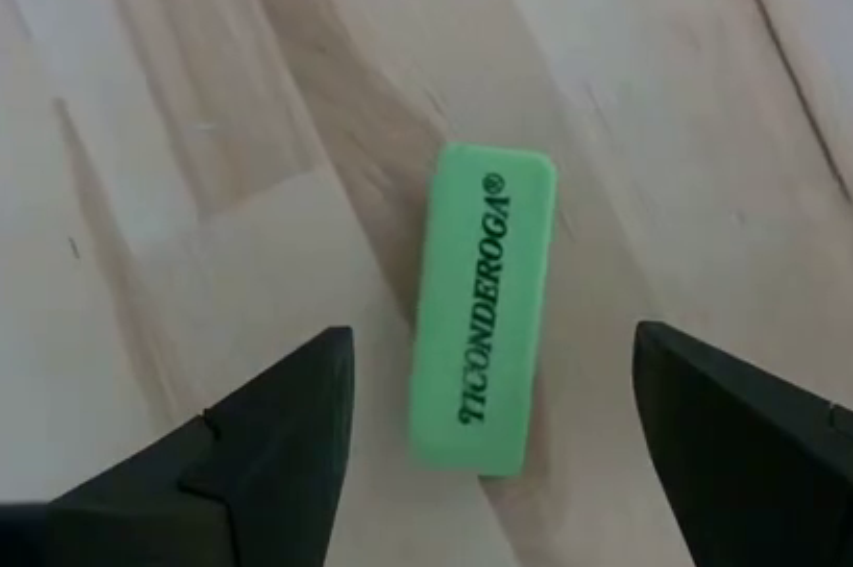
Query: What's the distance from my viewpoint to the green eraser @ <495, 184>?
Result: Maybe 4.5 inches.
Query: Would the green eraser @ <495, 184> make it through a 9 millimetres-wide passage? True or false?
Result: false
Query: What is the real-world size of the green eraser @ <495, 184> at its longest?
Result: Best guess, 2.1 inches.
